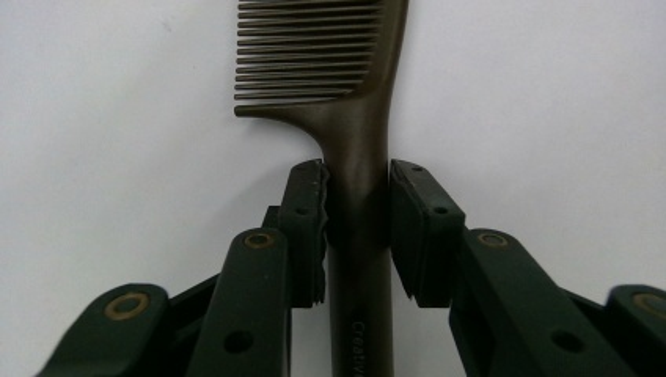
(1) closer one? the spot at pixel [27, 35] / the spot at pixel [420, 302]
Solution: Pretty sure it's the spot at pixel [420, 302].
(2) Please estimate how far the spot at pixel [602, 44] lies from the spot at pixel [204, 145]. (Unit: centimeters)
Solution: About 12.5cm.
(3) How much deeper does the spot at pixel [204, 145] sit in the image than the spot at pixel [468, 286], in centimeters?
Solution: Depth difference is 4.0cm.
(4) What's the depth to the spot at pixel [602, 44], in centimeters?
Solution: It's roughly 10.2cm from the lens.
